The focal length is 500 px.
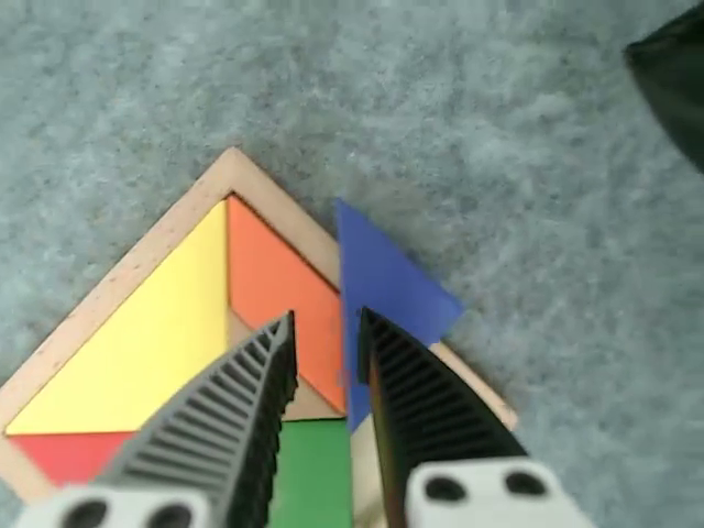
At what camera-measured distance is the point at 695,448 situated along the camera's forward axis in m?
0.148

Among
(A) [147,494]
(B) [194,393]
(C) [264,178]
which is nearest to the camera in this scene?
(A) [147,494]

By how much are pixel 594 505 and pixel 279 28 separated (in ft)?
0.575

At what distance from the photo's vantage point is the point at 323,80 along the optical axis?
6.15 inches

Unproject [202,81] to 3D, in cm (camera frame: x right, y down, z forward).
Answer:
(-4.7, -5.9, 15.8)

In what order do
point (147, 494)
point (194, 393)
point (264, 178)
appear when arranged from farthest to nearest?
point (264, 178) > point (194, 393) > point (147, 494)

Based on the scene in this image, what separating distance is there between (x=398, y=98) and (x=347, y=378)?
8.8 cm

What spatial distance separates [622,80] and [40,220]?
187 millimetres

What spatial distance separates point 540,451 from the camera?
151mm

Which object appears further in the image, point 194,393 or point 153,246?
point 153,246

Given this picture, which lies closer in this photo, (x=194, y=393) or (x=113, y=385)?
(x=194, y=393)

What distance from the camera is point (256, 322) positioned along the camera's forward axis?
0.492 ft

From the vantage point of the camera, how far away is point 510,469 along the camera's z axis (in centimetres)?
7.6

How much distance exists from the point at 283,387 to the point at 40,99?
0.417 feet

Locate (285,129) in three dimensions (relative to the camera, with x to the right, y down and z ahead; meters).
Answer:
(-0.021, -0.043, 0.157)

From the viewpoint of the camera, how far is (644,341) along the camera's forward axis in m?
0.150

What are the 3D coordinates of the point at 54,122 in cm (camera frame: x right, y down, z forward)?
(-9.5, -4.6, 16.0)

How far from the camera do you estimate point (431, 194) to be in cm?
15.4

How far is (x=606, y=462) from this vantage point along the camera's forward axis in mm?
150

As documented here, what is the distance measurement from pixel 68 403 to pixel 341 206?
103 mm

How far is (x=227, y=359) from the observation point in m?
0.105

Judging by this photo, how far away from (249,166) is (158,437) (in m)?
0.087

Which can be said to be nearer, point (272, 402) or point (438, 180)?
point (272, 402)
